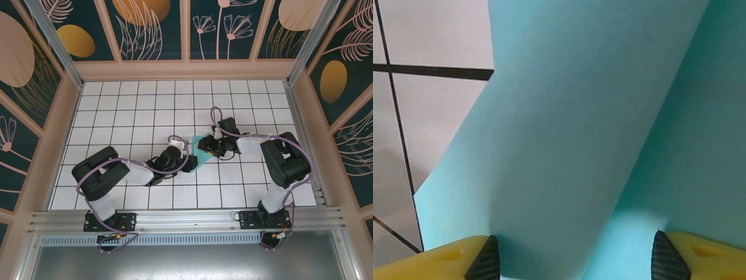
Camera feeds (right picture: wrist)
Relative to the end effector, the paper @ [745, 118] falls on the right.
